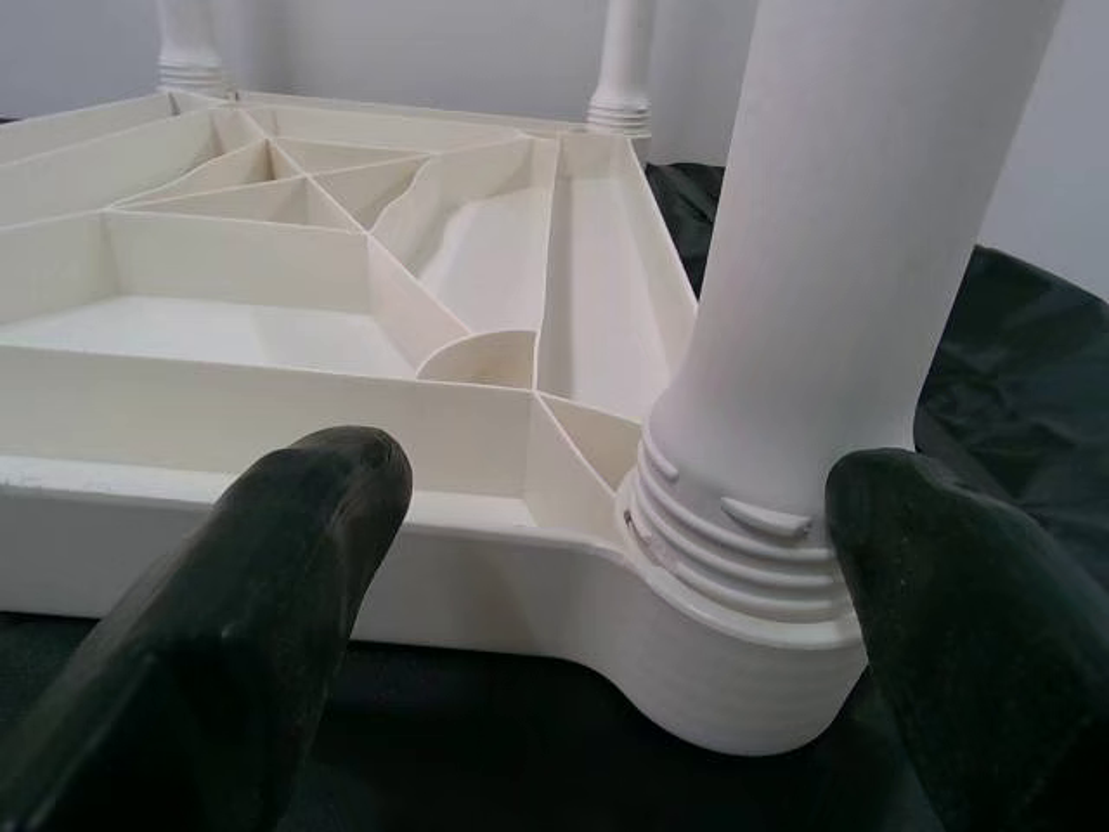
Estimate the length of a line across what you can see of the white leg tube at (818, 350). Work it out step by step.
Physical span ≈ 3.3 cm
Edge pixels: (700, 315), (923, 382)
Span in pixels = sqrt((923 - 700)^2 + (382 - 315)^2) = 233 px
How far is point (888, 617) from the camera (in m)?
0.081
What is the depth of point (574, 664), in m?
0.144
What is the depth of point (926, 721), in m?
0.073
